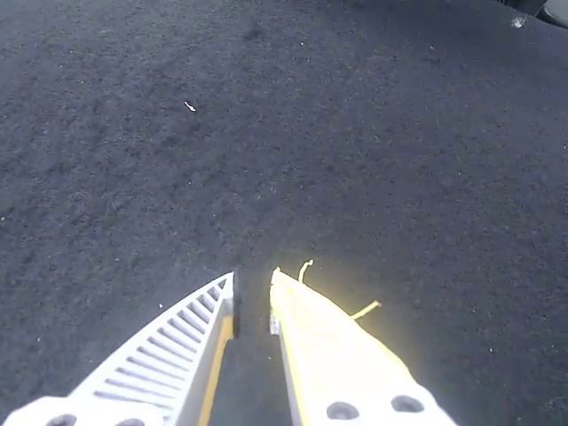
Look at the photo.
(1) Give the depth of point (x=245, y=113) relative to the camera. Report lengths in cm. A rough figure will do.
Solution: 25 cm.
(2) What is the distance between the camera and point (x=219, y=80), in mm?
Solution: It's 258 mm away.
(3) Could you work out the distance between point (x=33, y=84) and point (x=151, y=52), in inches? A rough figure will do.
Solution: Estimated: 3 in.
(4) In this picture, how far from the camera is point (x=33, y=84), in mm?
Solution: It's roughly 251 mm from the lens.
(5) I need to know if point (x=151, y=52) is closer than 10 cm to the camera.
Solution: No.
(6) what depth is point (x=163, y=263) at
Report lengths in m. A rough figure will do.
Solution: Roughly 0.20 m.
